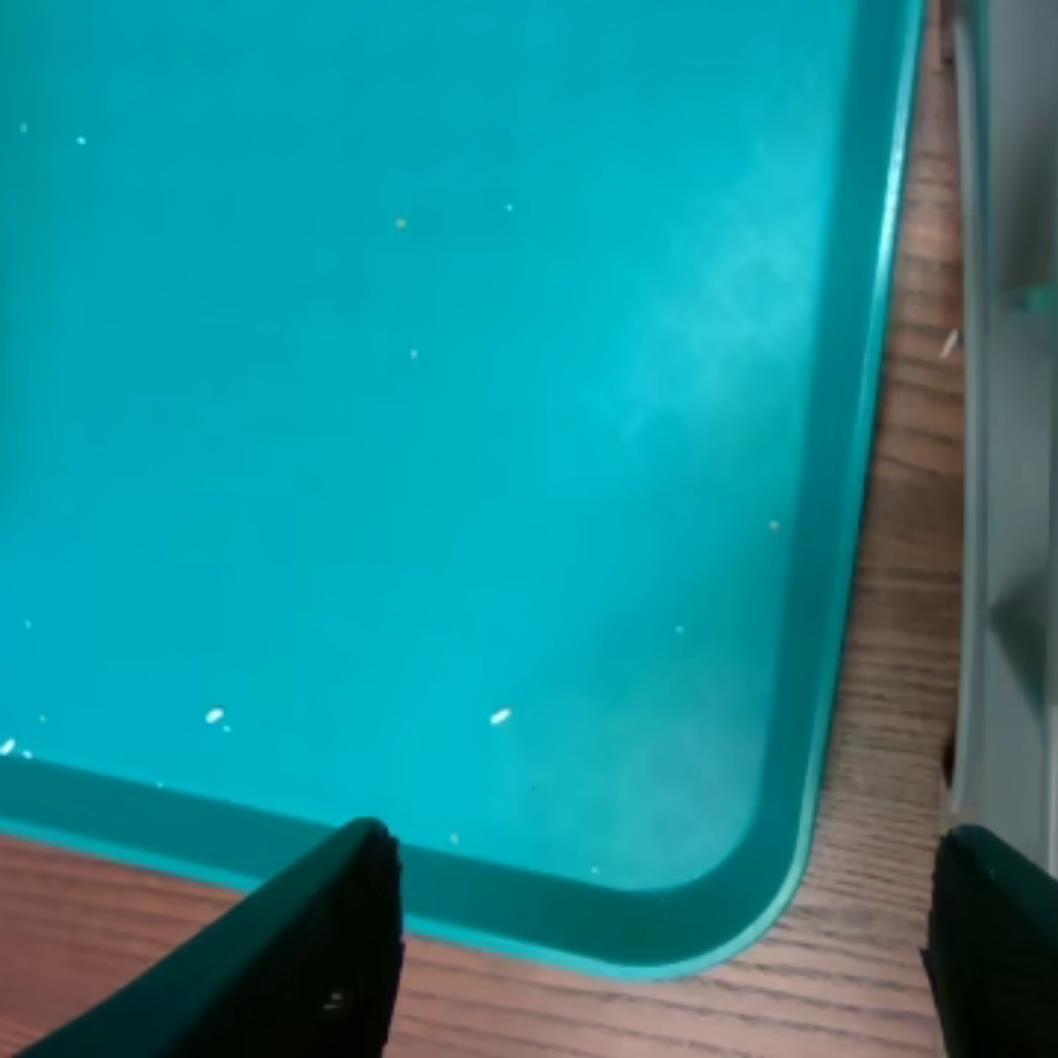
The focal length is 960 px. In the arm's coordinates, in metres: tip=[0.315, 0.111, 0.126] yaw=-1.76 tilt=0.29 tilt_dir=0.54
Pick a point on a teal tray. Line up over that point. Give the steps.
Teal tray: at (295, 501)
Going straight down, the gripper lands at: (776, 559)
Gap right in the image ≈ -0.124 m
Gap up in the image ≈ 0.009 m
Image right, in the arm's axes = (cos(yaw), sin(yaw)) = (cos(-1.76), sin(-1.76)) = (-0.188, -0.982)
Image up, in the arm's axes = (-sin(yaw), cos(yaw)) = (0.982, -0.188)
Move = gap right · image right + gap up · image up = -0.124 · (-0.188, -0.982) + 0.009 · (0.982, -0.188) = (0.032, 0.120) m
New position = tip + move = (0.315, 0.111) + (0.032, 0.120) = (0.347, 0.231) m
Length of the move = √(0.032² + 0.120²) = 0.124 m
Already lined up (within 0.02 m)? 0.124 ≥ 0.02, so no
